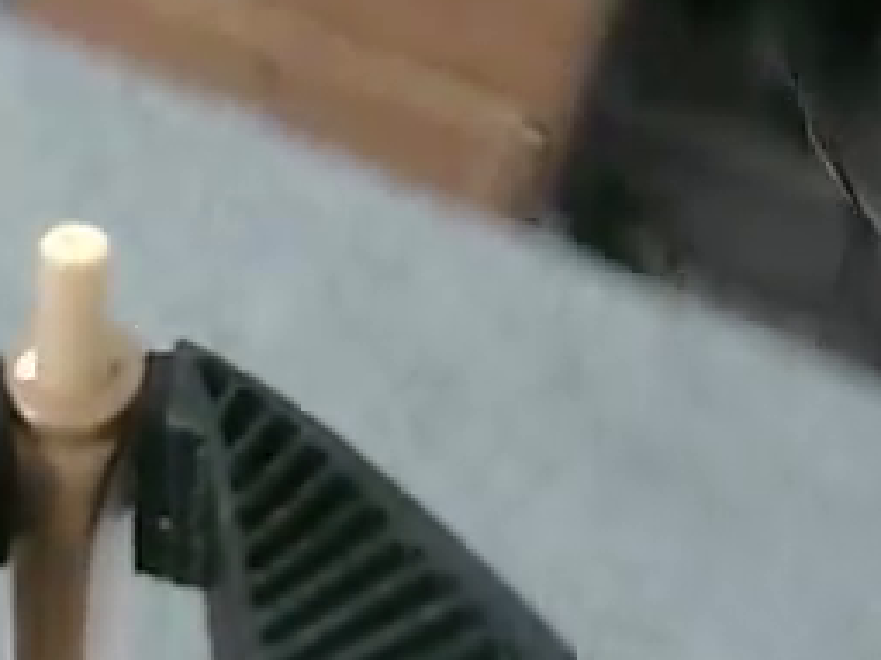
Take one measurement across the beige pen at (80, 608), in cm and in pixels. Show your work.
Actual size ≈ 1.1 cm
Edge pixels: (12, 608), (126, 608)
Size in pixels = 126 - 12 = 114 px
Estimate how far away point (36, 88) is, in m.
0.551
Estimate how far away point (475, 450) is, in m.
0.463
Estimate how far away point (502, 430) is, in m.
0.468
